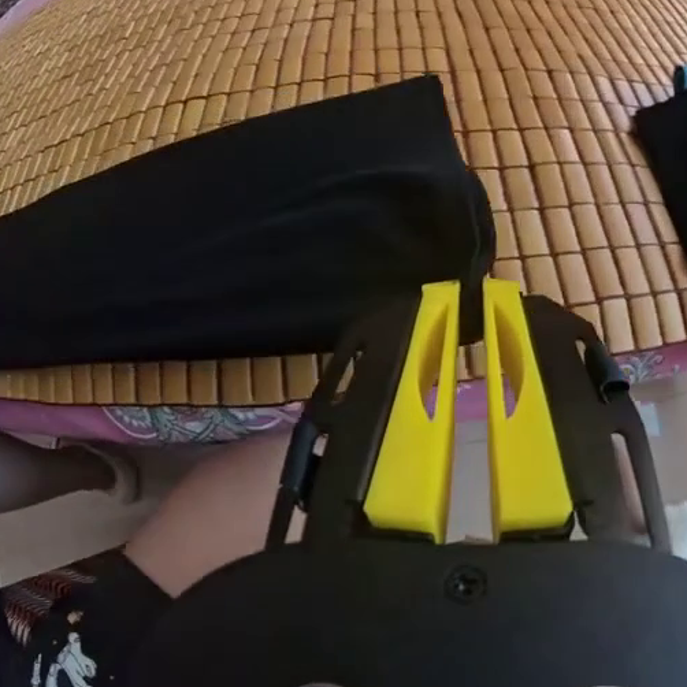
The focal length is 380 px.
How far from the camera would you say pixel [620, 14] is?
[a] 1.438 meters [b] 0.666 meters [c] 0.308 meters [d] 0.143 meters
c
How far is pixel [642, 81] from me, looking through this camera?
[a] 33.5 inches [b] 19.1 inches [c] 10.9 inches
c
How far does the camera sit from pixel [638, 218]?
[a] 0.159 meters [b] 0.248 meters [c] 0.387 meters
b
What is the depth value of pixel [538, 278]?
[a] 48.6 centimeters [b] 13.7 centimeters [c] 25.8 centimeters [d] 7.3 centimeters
c
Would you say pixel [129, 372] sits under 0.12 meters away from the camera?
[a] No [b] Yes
a
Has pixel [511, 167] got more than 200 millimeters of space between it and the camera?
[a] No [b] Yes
b
